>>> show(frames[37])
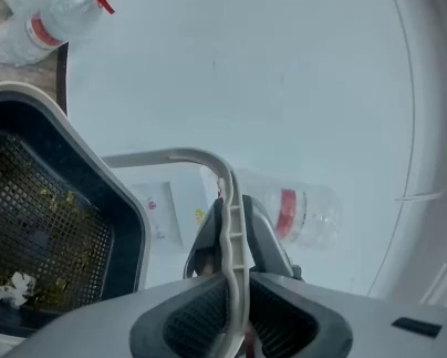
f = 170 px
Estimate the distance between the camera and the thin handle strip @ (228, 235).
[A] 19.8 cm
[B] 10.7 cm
[B]

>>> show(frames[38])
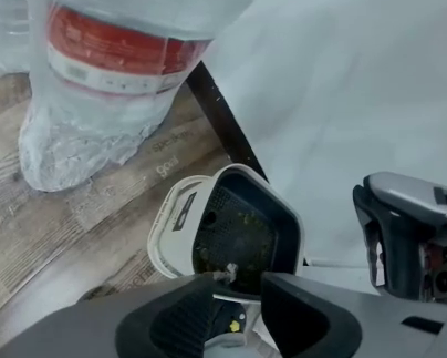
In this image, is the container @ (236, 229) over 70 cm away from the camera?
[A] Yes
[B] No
[B]

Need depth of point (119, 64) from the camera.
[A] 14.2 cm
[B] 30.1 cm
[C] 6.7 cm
[A]

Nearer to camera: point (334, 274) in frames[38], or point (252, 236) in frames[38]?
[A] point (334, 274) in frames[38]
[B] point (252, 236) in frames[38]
[B]

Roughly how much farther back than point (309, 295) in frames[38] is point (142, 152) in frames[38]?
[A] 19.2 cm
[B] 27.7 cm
[B]

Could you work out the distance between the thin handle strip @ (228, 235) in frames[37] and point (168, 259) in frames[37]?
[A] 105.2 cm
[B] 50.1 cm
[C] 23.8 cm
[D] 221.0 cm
[B]

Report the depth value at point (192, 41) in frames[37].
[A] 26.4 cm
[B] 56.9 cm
[B]

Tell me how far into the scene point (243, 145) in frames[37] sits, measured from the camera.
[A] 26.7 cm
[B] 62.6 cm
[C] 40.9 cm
[B]

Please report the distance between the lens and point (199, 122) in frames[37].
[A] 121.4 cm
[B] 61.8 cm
[B]

